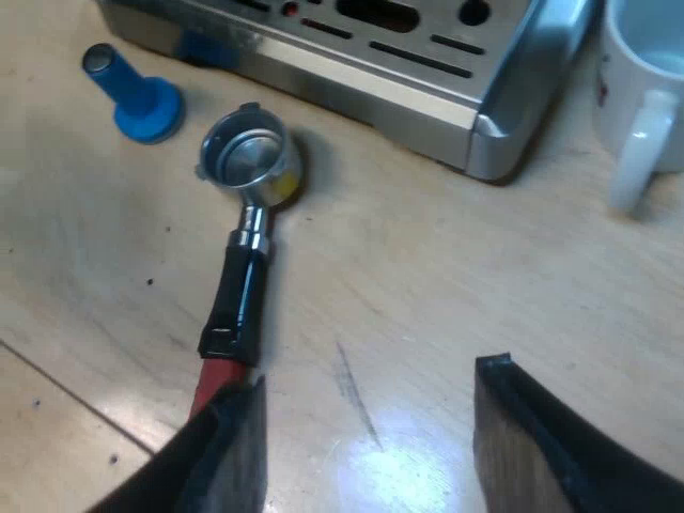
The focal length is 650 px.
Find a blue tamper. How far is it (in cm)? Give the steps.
Location: (134, 98)
Opposite edges: (82, 68), (178, 128)
Apparent size = √((178 − 82)² + (128 − 68)²) = 113 px
Actual size ≈ 7.4 cm
Distance = focal length × actual size ÷ apparent size = 650 × 7.4 ÷ 113 = 42.6 cm
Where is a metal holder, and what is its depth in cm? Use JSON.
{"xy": [251, 160], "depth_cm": 42.2}
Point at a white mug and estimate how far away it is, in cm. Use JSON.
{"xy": [641, 96], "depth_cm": 31.8}
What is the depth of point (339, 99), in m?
0.406
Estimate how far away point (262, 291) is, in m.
0.411
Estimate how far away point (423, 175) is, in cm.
41.3
